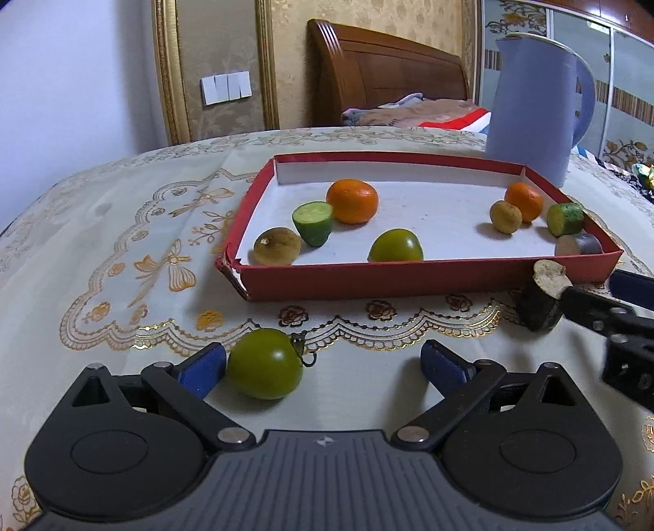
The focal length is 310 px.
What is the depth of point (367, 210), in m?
0.25
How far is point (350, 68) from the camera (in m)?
1.06
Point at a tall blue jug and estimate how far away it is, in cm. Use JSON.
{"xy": [534, 128], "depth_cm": 32.6}
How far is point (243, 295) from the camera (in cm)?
18.1
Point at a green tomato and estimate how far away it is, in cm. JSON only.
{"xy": [264, 366], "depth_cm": 12.5}
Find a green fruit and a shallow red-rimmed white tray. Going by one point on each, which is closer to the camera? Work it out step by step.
Green fruit: pixel (398, 244), depth ~ 18.5 cm
Shallow red-rimmed white tray: pixel (441, 198), depth ~ 29.8 cm
Depths: 18.5 < 29.8
Closer to the camera: green fruit
